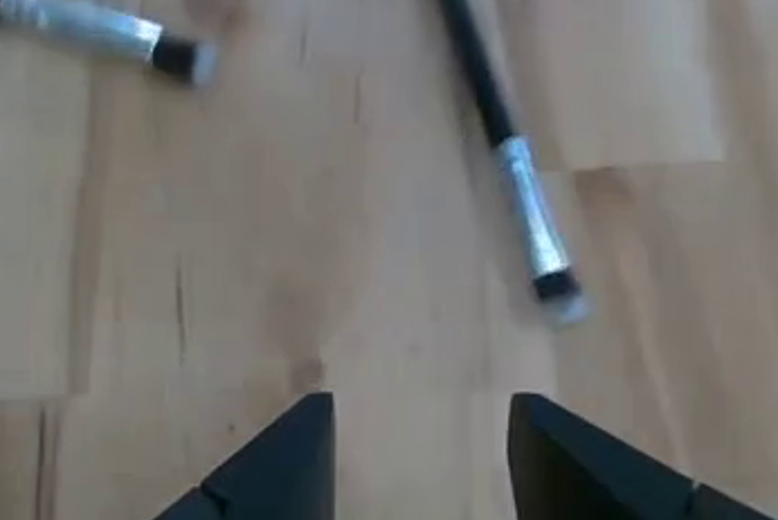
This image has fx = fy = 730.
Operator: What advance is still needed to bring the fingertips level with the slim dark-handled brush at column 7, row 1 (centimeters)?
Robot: 8.5cm
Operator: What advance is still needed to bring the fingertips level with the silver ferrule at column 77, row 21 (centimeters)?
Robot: 8.0cm
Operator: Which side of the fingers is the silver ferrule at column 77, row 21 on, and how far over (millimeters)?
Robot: Left: 76mm
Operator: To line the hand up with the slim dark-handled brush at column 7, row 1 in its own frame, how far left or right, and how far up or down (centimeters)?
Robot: Left: 9.4cm; up: 6.1cm
